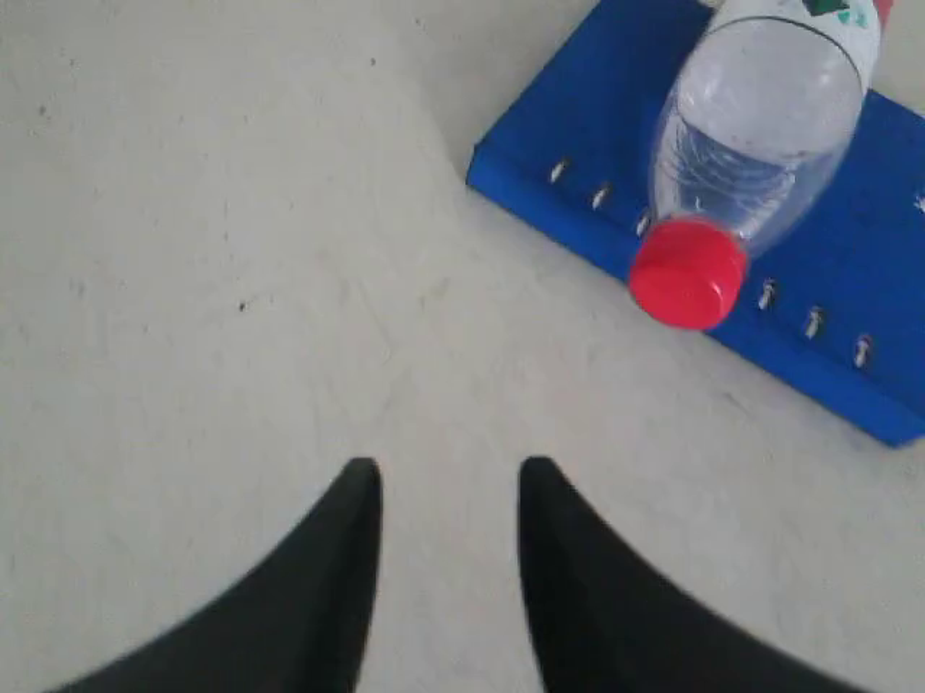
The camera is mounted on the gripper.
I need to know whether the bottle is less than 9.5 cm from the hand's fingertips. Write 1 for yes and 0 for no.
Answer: 0
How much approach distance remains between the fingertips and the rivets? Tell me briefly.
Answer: Around 14.9 cm to go.
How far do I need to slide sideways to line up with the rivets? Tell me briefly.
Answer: Around 11.6 cm to the right.
